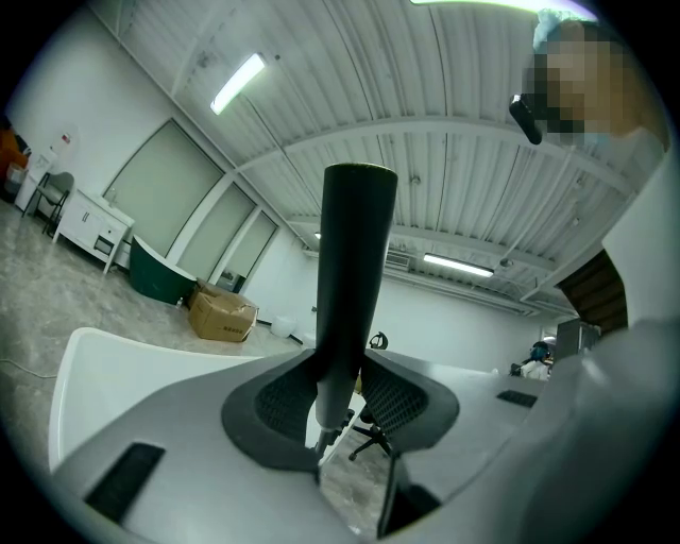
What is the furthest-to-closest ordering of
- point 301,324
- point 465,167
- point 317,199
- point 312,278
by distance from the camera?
point 312,278 → point 301,324 → point 317,199 → point 465,167

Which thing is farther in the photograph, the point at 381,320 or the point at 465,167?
the point at 381,320

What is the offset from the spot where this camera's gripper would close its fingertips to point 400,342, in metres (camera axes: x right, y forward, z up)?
(1.353, 3.145, -1.502)

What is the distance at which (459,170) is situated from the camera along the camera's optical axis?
1.37 metres

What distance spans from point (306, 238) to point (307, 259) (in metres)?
0.86

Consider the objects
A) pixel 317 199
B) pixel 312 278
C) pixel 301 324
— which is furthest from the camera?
pixel 312 278

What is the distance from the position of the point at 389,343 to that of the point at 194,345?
11.454ft

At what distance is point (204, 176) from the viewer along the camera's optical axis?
225.2 cm

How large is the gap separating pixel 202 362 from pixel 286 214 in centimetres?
383.5

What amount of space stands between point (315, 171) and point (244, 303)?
93.88 inches

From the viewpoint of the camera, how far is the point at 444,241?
224.7 centimetres

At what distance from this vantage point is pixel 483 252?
6.377ft

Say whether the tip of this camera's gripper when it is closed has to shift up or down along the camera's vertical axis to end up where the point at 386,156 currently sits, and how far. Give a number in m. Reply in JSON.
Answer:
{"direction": "up", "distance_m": 1.460}

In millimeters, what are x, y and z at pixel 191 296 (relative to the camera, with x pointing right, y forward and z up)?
(-2460, 2138, -415)

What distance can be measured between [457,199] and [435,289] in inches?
90.16

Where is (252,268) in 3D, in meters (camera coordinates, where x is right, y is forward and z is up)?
(-2.191, 3.822, 0.103)

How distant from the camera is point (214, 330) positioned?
1805mm

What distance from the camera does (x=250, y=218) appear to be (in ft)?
10.79

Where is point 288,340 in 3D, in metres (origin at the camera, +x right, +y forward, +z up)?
(-1.278, 3.855, -1.757)

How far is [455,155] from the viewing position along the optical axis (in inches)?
49.41

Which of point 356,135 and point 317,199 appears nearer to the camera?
point 356,135

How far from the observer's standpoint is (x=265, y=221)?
3.75 m

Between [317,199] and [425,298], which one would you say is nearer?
[317,199]

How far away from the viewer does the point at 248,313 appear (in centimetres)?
228.0

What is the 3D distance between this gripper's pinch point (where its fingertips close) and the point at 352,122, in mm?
2129

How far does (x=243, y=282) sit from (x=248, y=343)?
5.892 ft

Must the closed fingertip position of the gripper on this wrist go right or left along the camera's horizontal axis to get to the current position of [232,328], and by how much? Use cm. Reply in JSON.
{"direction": "left", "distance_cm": 156.8}
